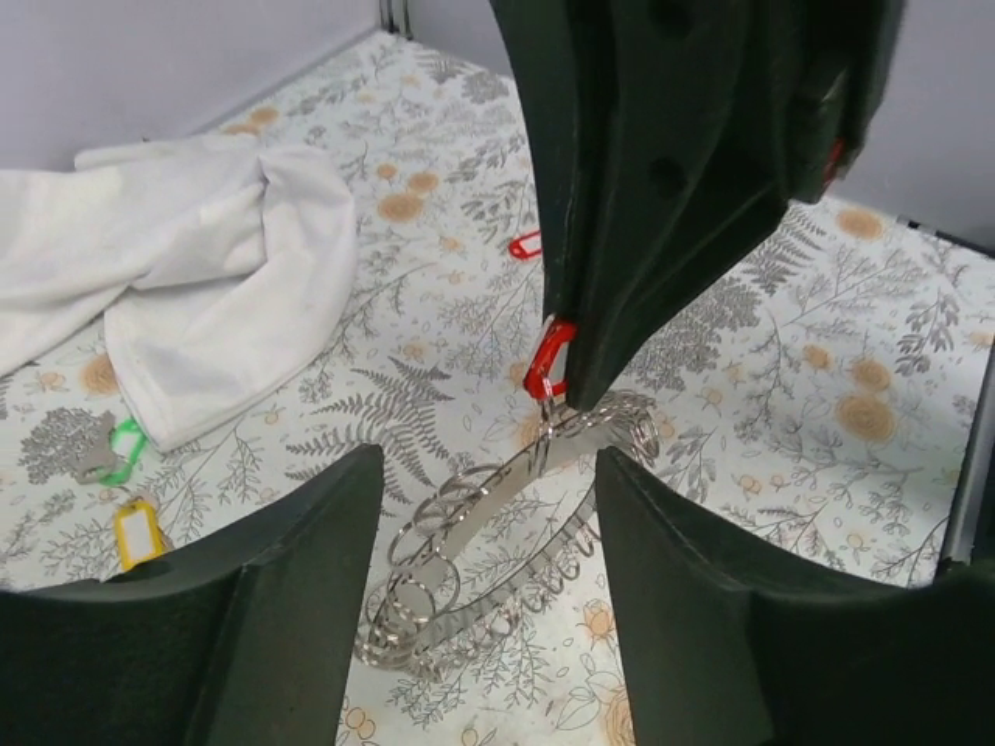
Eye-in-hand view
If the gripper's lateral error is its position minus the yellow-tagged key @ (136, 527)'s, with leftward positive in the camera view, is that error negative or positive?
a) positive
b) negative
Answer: b
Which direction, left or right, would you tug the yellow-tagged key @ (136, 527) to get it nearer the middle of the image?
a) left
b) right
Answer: b
